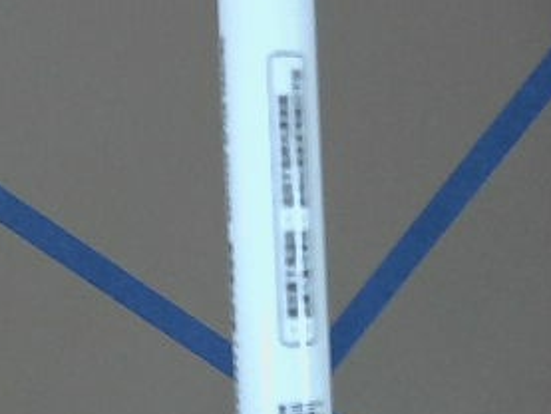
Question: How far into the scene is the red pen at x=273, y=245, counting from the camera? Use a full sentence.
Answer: The distance between the lens and the red pen at x=273, y=245 is 13.2 cm.

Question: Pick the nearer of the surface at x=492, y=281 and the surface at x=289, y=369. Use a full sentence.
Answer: Of the surface at x=492, y=281 and the surface at x=289, y=369, the one in front from the camera's view is the surface at x=289, y=369.

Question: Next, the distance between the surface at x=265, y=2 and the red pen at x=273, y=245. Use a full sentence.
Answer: A straight line from the surface at x=265, y=2 to the red pen at x=273, y=245 would be 3.5 cm long.

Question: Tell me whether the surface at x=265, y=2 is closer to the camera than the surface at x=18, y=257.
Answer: Yes

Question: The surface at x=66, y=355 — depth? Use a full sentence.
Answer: In camera coordinates, the surface at x=66, y=355 has a depth of 30.1 cm.

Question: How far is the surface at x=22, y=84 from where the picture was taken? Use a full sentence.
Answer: The surface at x=22, y=84 appears at a camera distance of 27.9 cm.

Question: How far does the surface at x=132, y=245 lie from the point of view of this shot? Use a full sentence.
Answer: The camera sees the surface at x=132, y=245 at a depth of 29.3 cm.

